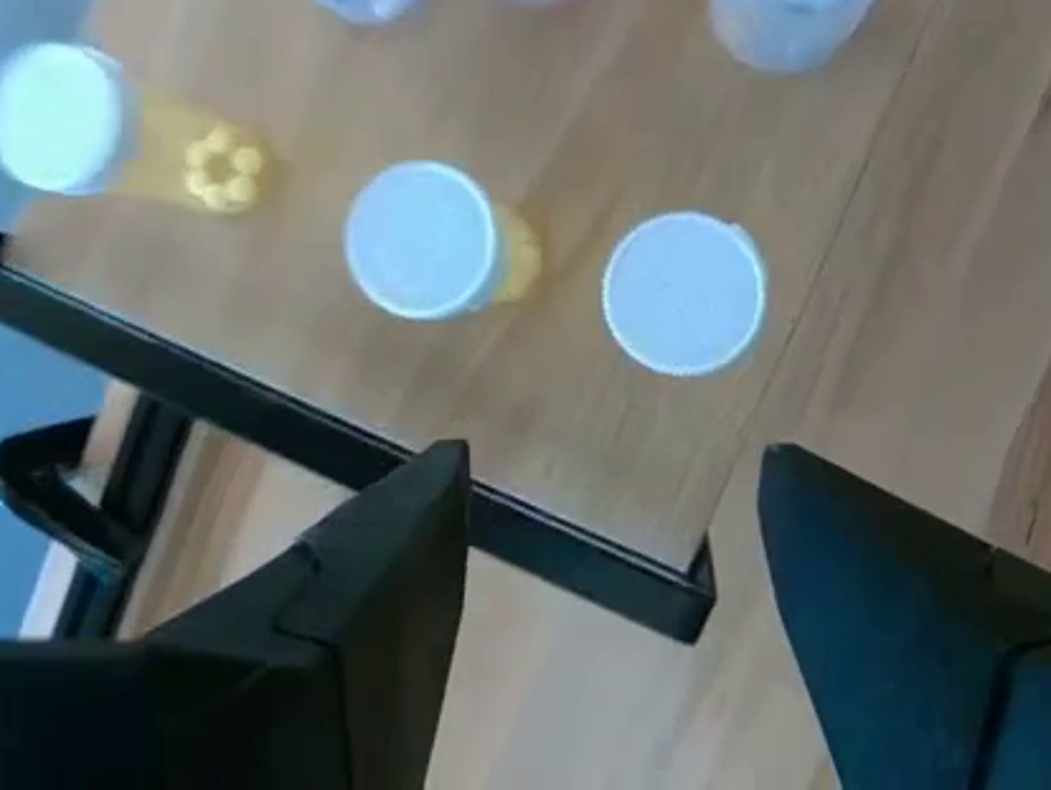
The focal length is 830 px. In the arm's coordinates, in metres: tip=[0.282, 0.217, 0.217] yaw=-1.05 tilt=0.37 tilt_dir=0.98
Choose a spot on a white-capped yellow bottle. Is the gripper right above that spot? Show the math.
White-capped yellow bottle: pixel (90, 133)
Going straight down, the gripper lands at: (663, 414)
Gap right in the picture ≈ -0.100 m
Gap up in the picture ≈ 0.056 m
Picture right, in the arm's axes = (cos(yaw), sin(yaw)) = (cos(-1.05), sin(-1.05)) = (0.498, -0.867)
Picture up, in the arm's axes = (-sin(yaw), cos(yaw)) = (0.867, 0.498)
Move = gap right × picture right + gap up × picture up = -0.100 × (0.498, -0.867) + 0.056 × (0.867, 0.498) = (-0.001, 0.115) m
Goal = tip + move = (0.282, 0.217) + (-0.001, 0.115) = (0.281, 0.332) m
Distance to move = √((-0.001)² + 0.115²) = 0.115 m
Lined up (within 0.02 m)? 0.115 ≥ 0.02, so no
